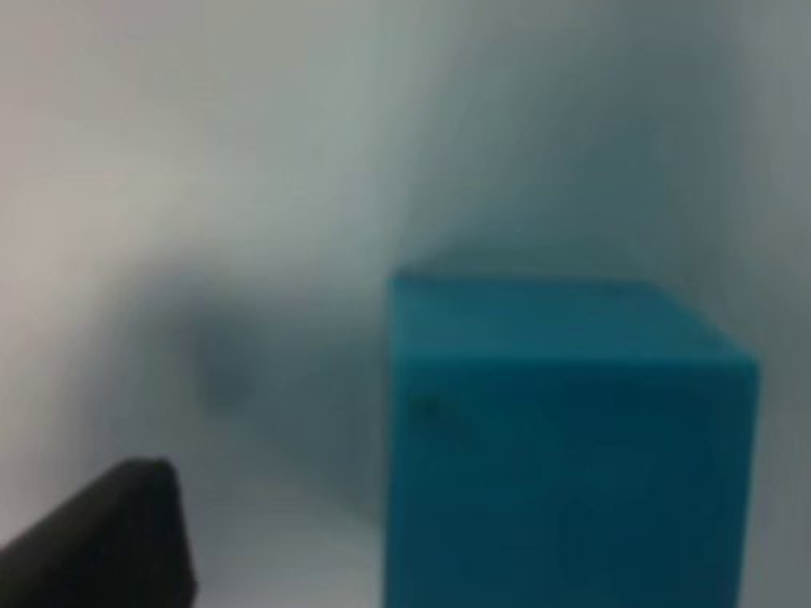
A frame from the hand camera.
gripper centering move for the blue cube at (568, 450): 3 millimeters right and 16 millimeters up.
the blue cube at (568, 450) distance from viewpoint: 101 millimeters.
